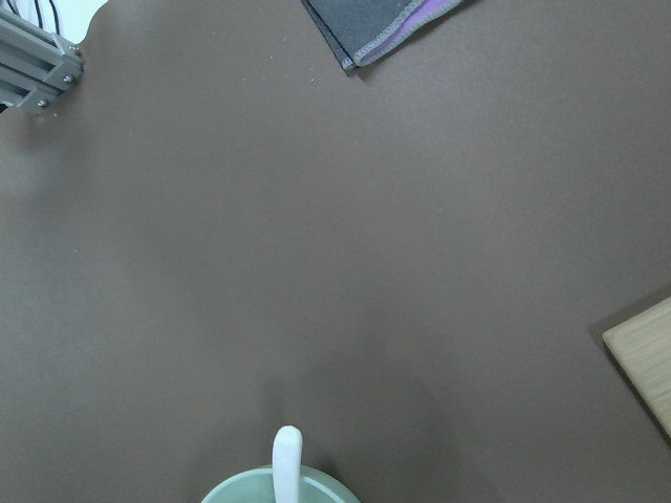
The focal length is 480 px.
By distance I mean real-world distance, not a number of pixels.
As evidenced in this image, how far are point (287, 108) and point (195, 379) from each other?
0.22m

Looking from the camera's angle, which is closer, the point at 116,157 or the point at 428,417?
the point at 428,417

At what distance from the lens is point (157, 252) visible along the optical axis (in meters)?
0.40

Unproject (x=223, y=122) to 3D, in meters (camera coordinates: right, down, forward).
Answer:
(-0.089, -0.101, 0.384)

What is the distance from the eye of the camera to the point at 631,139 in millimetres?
297

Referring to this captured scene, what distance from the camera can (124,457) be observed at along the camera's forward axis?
39.4cm

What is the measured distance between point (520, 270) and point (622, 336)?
68 millimetres

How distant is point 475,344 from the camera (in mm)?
318

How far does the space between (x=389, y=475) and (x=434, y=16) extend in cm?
31.5

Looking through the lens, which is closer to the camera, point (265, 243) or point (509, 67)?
point (509, 67)

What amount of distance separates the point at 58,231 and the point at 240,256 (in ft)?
0.60

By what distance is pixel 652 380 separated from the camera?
10.69 inches

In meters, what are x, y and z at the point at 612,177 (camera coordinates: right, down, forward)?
(0.170, -0.045, 0.299)

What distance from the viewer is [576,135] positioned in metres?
0.31

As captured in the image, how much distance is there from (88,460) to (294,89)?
0.35m

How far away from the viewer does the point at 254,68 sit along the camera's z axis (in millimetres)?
378

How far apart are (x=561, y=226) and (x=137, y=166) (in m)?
0.33

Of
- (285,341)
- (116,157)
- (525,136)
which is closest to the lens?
(525,136)

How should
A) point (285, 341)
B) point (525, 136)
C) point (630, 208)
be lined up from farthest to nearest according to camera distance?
point (285, 341) > point (525, 136) > point (630, 208)

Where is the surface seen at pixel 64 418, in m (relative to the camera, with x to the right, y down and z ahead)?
(-0.234, 0.145, 0.415)

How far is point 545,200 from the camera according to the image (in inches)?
12.20

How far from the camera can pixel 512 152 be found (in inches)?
12.51

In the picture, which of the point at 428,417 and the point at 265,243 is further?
the point at 265,243
